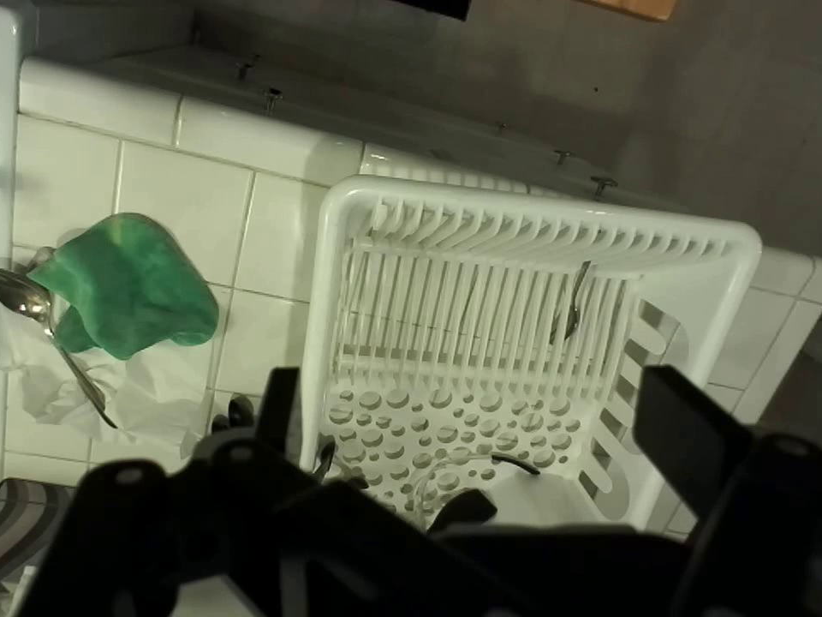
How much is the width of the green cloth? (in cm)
Roughly 13.8 cm.
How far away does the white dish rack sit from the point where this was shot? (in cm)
Roughly 62.9 cm.
